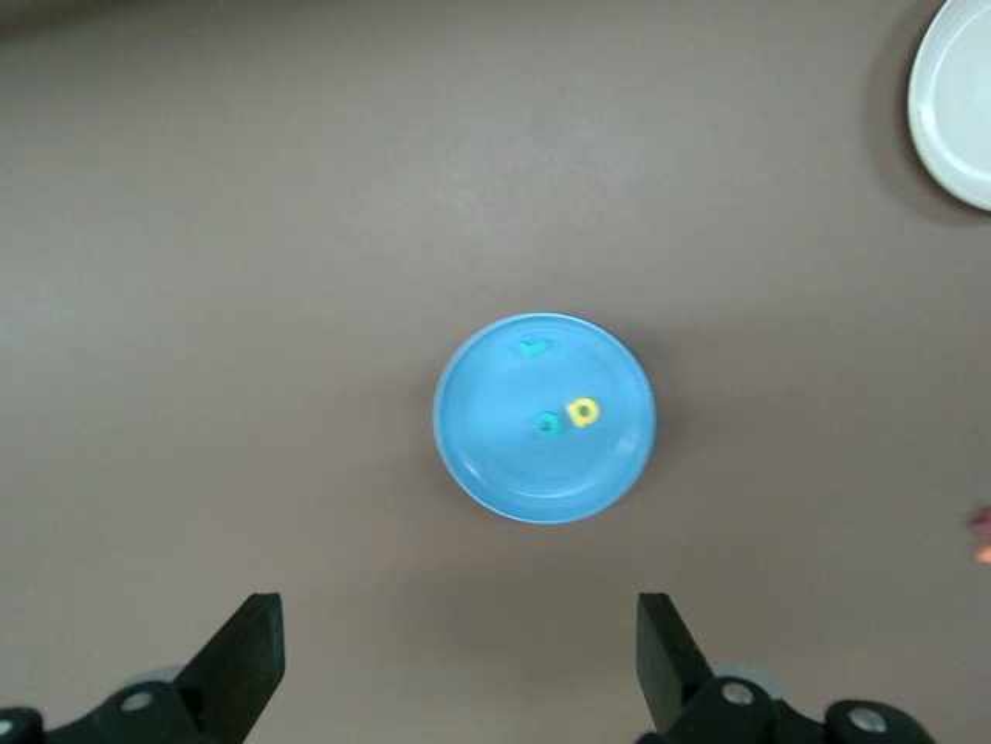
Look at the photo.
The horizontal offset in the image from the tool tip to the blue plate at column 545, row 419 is 52mm to the right.
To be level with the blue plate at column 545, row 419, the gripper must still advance 394mm.
